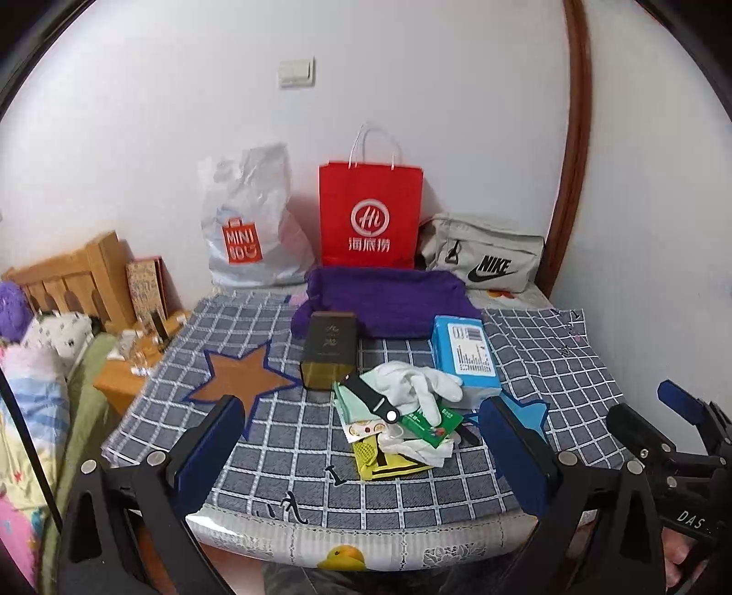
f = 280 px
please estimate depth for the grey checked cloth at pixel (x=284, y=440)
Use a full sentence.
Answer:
Along the camera's viewing axis, the grey checked cloth at pixel (x=284, y=440) is 34 centimetres out.
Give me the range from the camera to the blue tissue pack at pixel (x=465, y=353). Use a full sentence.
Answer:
The scene depth at the blue tissue pack at pixel (x=465, y=353) is 41 centimetres.
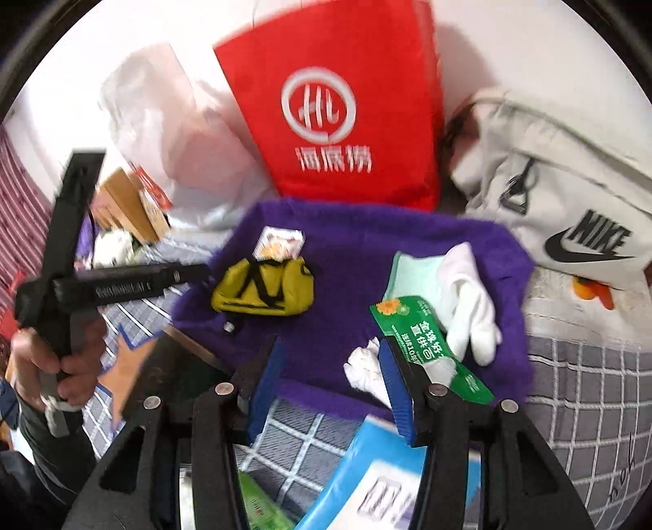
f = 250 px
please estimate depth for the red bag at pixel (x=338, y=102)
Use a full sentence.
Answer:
Along the camera's viewing axis, the red bag at pixel (x=338, y=102) is 20 centimetres out.
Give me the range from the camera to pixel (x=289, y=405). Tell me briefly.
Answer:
The scene depth at pixel (x=289, y=405) is 20 centimetres.
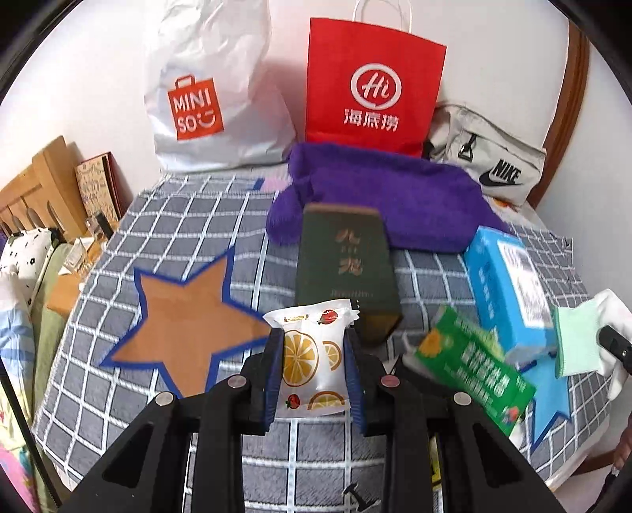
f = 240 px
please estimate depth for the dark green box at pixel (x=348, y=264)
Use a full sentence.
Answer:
Along the camera's viewing axis, the dark green box at pixel (x=348, y=264) is 18 centimetres out.
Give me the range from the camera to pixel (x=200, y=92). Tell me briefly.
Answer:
The scene depth at pixel (x=200, y=92) is 23 centimetres.
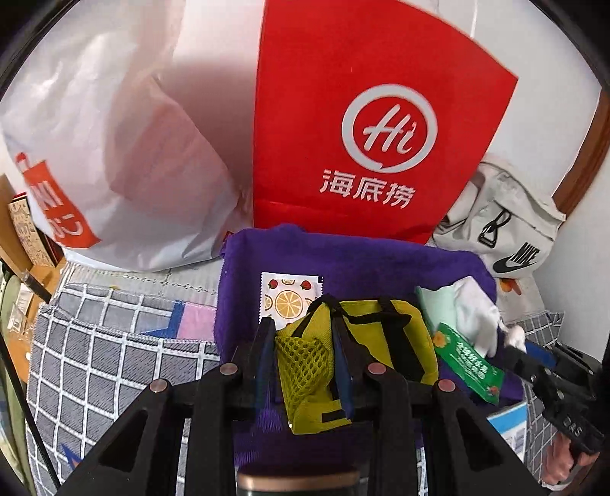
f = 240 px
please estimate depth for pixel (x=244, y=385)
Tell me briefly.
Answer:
Along the camera's viewing axis, pixel (x=244, y=385) is 7 centimetres out.
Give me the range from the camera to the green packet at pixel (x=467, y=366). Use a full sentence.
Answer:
The scene depth at the green packet at pixel (x=467, y=366) is 19 centimetres.
